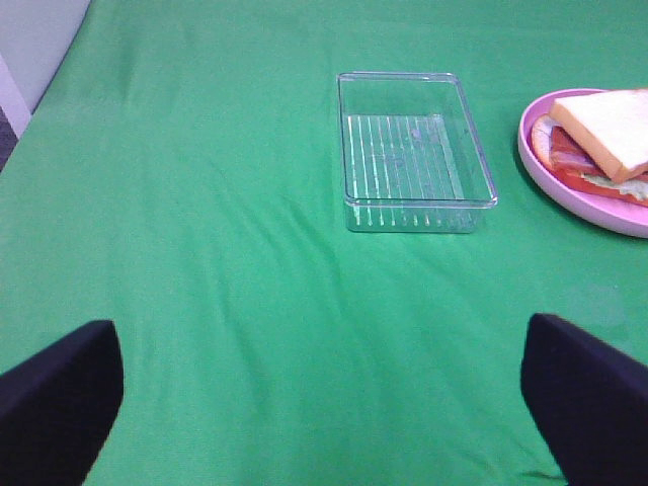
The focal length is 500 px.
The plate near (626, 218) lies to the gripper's right.
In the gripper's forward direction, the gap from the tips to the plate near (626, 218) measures 12.7 inches.
